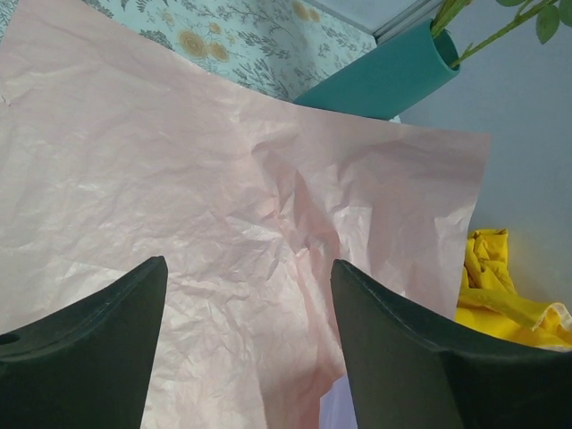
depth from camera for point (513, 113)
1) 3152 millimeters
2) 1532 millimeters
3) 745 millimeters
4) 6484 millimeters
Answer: 3
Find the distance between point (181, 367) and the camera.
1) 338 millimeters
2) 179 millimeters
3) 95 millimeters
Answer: 1
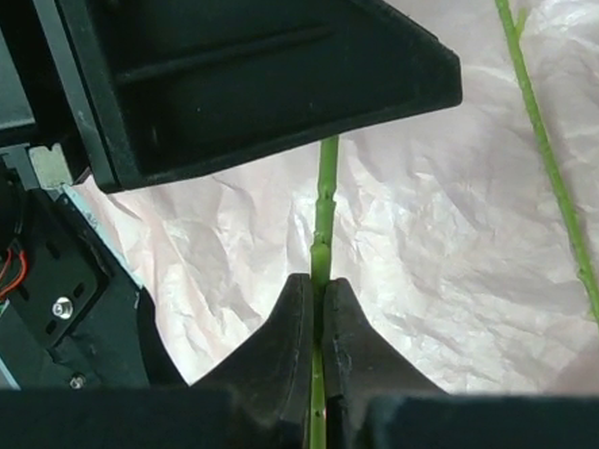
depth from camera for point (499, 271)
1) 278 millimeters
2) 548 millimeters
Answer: 1
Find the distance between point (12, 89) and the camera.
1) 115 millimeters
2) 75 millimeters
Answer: 1
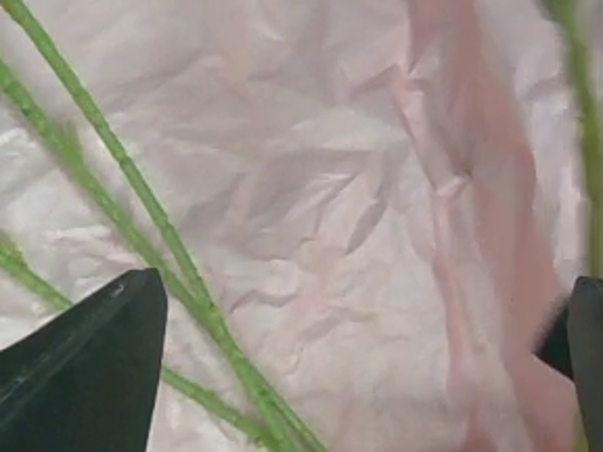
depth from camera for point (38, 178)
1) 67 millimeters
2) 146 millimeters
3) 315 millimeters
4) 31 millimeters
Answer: 3
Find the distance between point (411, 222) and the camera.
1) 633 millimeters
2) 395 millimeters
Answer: 2
